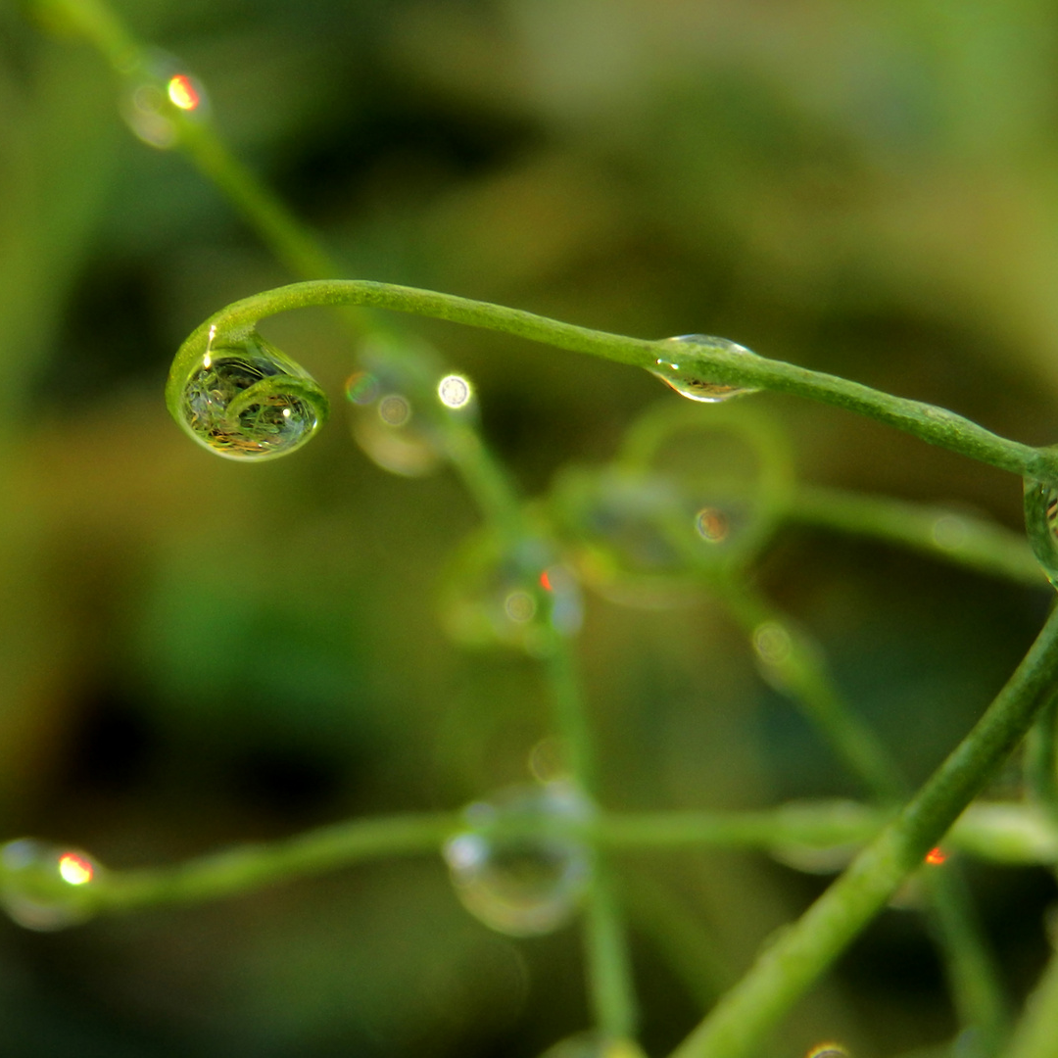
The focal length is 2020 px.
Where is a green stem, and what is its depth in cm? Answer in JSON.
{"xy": [648, 359], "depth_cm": 3.2}
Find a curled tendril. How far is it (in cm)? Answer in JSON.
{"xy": [243, 396], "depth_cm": 3.5}
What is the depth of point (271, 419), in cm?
3.5
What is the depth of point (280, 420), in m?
0.04
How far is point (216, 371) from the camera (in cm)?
3.5
